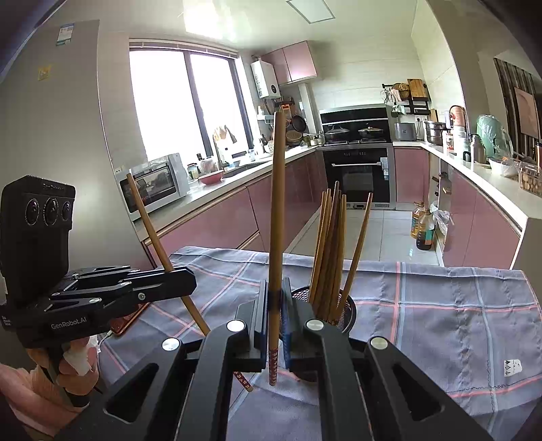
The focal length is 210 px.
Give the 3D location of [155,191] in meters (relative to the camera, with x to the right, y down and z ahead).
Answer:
(-0.585, -0.220, 0.915)

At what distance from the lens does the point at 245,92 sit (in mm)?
2086

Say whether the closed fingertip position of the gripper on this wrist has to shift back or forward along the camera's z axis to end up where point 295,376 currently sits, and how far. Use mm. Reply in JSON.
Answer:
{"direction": "forward", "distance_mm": 96}

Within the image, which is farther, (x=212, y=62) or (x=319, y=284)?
(x=212, y=62)

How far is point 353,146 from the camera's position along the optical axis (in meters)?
2.040

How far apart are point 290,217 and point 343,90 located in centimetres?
196.8

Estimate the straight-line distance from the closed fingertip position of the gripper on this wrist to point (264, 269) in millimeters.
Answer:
326

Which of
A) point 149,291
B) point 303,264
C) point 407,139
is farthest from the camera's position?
point 407,139

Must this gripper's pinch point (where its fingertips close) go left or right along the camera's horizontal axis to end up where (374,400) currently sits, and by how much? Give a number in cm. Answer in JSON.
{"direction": "right", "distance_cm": 3.3}

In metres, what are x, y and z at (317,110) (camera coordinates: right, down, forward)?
(0.637, -1.744, 2.506)

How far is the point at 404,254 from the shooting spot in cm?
144.5

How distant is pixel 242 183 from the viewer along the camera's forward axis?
123.4 cm

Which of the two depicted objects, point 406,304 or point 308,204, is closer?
point 406,304

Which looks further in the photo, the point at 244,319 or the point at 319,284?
the point at 319,284

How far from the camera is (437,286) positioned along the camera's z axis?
0.885 feet

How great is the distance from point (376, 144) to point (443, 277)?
2.092m

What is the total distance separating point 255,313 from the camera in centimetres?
9.0

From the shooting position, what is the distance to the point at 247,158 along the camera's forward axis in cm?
201.8

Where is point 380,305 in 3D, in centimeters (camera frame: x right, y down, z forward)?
(17.2, 11.2, 28.6)

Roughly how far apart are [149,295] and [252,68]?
2.865 meters

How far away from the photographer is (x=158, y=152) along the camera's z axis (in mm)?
1367

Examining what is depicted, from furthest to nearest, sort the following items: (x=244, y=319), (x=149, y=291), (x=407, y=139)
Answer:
(x=407, y=139) > (x=149, y=291) > (x=244, y=319)

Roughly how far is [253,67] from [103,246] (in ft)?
8.638

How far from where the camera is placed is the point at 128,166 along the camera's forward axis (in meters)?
1.084

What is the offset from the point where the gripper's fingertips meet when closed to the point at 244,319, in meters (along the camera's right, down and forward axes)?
(-0.013, 0.001, -0.041)

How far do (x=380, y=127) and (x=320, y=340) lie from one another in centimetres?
270.9

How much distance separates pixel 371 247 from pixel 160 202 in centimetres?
162.2
